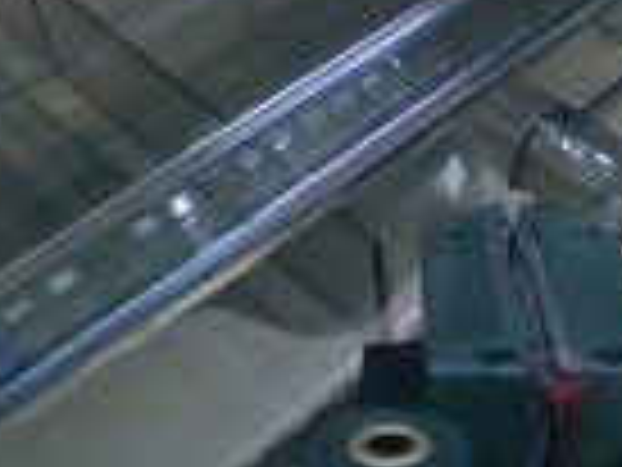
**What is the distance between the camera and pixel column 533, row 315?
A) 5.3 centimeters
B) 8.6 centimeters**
B)

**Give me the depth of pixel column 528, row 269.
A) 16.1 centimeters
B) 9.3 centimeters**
B)

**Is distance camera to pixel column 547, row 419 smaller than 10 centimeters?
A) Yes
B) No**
A)

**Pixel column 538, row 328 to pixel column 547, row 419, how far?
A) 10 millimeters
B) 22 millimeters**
A)

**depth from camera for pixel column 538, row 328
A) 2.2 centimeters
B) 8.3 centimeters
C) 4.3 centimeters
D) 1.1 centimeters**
B)

